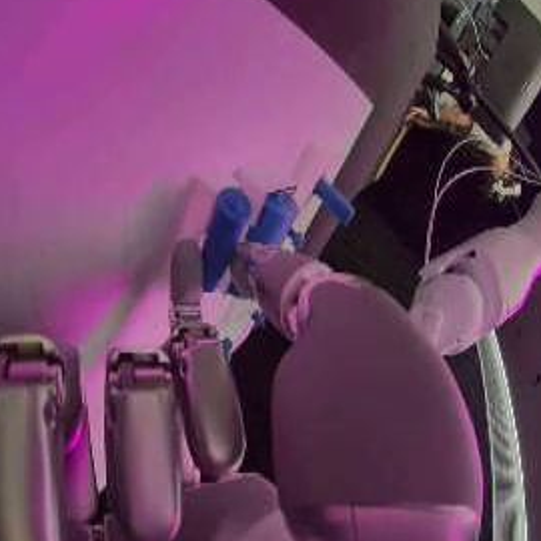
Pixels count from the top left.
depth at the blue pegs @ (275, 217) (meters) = 0.143
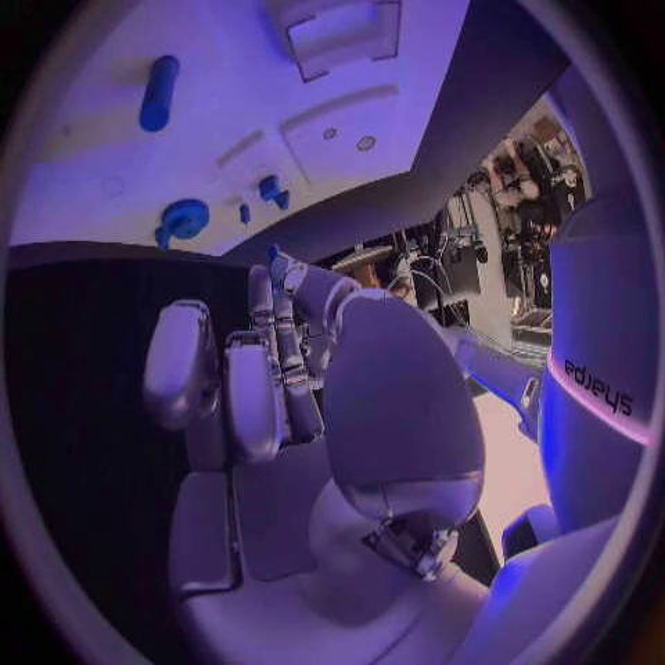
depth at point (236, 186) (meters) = 0.177
